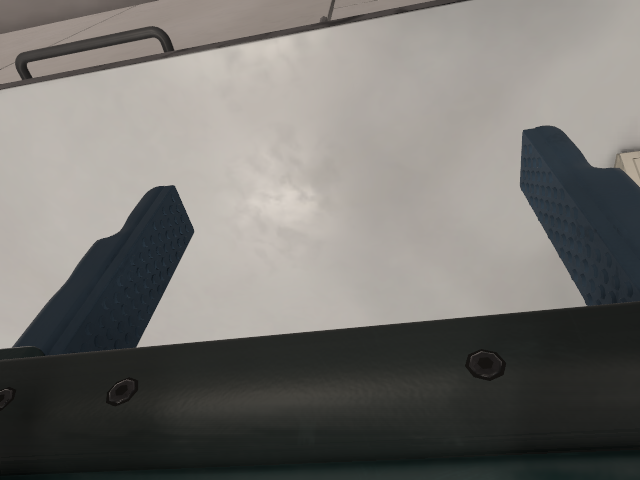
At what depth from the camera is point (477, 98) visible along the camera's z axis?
0.400 metres

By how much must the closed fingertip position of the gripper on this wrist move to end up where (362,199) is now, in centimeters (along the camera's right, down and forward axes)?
(3.6, -2.3, 31.6)

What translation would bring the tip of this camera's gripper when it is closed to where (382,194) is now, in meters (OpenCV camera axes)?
(0.056, -0.028, 0.311)

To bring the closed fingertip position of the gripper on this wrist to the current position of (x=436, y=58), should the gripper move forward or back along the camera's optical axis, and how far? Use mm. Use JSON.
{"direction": "forward", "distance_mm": 231}

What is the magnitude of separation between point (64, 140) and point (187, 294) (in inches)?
8.58

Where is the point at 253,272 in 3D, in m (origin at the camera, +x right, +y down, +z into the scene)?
(-0.077, 0.038, 0.536)

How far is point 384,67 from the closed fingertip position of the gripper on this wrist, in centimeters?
27.5

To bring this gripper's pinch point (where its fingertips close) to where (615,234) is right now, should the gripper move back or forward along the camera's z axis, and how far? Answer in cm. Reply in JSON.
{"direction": "back", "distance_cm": 6.0}

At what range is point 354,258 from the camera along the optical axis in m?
0.514

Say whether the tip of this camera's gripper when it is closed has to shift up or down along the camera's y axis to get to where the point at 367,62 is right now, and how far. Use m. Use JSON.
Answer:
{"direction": "up", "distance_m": 0.132}

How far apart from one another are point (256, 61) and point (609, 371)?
39.0 cm

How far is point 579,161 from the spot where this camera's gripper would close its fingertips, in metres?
0.068

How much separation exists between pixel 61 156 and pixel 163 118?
121mm

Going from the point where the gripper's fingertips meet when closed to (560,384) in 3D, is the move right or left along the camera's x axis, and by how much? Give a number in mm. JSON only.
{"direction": "right", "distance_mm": 21}

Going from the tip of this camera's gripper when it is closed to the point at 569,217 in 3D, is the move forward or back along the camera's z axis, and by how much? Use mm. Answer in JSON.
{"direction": "back", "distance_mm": 44}

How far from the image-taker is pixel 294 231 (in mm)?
497

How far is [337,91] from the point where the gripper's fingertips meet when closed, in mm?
277

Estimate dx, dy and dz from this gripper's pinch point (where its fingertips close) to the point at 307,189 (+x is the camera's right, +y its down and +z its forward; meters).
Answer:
(-0.020, -0.033, 0.314)

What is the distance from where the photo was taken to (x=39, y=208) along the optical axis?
0.501 meters

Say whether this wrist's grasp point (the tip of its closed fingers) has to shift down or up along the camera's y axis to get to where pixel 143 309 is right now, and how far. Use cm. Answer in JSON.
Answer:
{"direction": "down", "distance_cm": 3.7}
